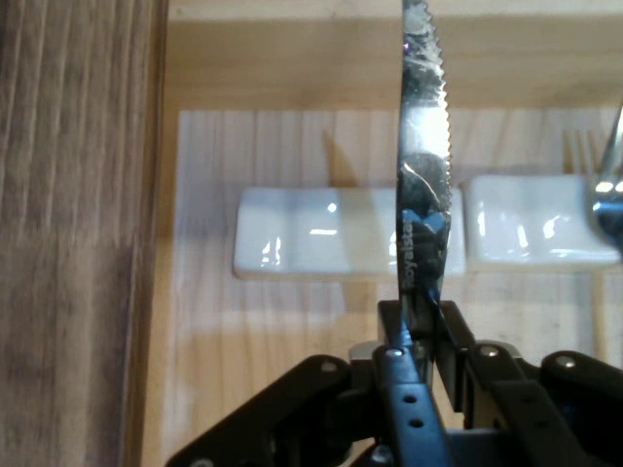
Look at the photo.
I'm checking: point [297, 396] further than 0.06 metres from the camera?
yes
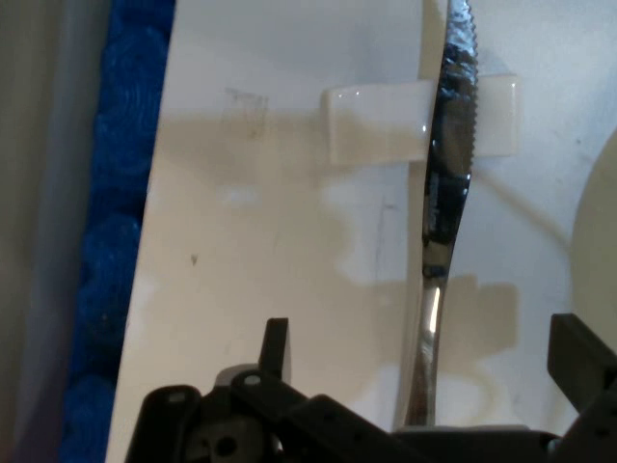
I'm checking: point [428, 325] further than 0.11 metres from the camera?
yes
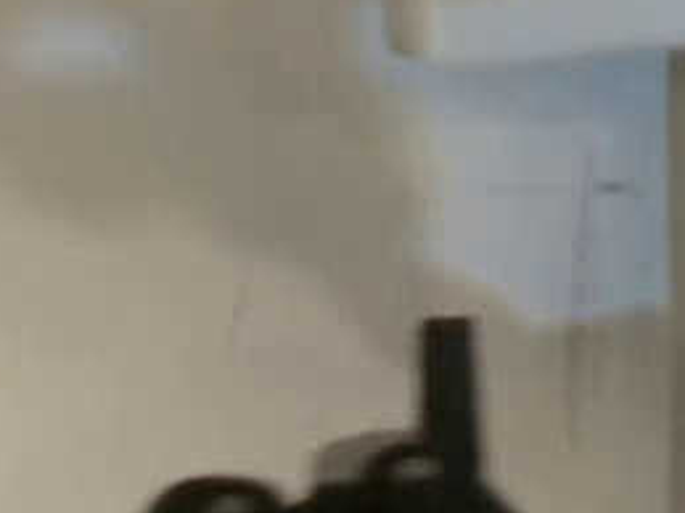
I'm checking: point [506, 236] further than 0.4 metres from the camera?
no
